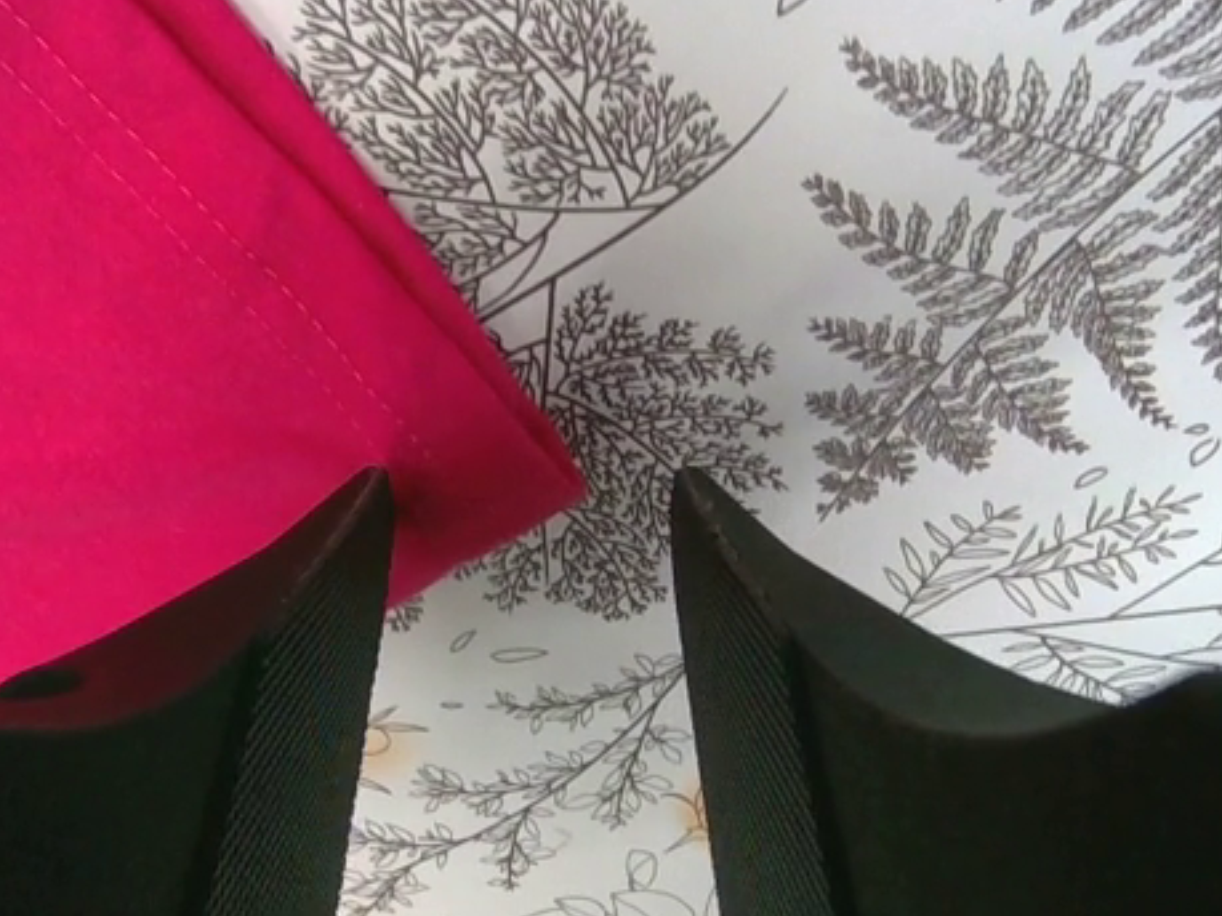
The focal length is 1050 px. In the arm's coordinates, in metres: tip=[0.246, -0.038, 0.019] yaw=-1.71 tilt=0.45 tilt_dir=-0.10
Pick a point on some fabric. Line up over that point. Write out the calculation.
Fabric: pixel (62, 307)
Where the gripper would land: (530, 464)
Gap right in the image ≈ -0.067 m
Gap up in the image ≈ 0.025 m
Image right, in the arm's axes = (cos(yaw), sin(yaw)) = (cos(-1.71), sin(-1.71)) = (-0.139, -0.990)
Image up, in the arm's axes = (-sin(yaw), cos(yaw)) = (0.990, -0.139)
Move = gap right × image right + gap up × image up = -0.067 × (-0.139, -0.990) + 0.025 × (0.990, -0.139) = (0.034, 0.063) m
Goal = tip + move = (0.246, -0.038) + (0.034, 0.063) = (0.280, 0.025) m
Distance to move = √(0.034² + 0.063²) = 0.072 m
Lined up before the move (within 0.02 m)? 0.072 ≥ 0.02, so no
